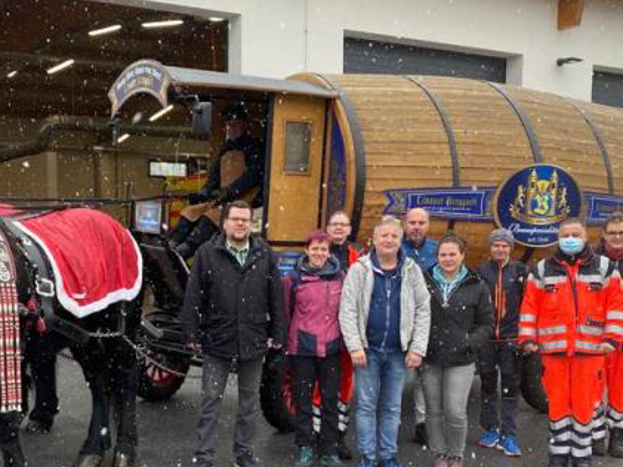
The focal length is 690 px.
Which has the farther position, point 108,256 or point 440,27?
point 440,27

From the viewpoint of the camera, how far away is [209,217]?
17.6 ft

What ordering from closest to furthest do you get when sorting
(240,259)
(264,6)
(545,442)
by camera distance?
(240,259)
(545,442)
(264,6)

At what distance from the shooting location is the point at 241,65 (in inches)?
375

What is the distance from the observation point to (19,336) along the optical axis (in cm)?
345

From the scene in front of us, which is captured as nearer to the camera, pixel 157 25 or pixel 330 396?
pixel 330 396

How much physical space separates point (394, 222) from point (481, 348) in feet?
3.70

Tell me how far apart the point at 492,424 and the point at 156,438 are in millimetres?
2411

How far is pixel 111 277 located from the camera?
14.1 feet

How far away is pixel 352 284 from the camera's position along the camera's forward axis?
14.3 feet

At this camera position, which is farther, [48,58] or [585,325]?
[48,58]

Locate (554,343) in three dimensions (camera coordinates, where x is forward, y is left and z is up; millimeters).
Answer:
(4628, -1515, -707)

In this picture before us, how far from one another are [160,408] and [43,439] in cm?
116

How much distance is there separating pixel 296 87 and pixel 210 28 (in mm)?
8205

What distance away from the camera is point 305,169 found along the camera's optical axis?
5.36 m

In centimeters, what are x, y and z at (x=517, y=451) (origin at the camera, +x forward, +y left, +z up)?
(492, -139, -150)

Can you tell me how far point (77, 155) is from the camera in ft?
62.4

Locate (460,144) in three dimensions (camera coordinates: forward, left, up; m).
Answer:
(5.59, -1.13, 0.68)

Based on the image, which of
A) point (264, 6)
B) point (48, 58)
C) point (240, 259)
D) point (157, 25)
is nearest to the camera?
point (240, 259)

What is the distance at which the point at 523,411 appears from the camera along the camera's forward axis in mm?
6167

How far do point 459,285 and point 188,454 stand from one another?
82.8 inches

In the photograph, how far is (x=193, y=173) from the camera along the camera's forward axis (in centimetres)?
849

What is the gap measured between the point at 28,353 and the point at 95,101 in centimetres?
1719
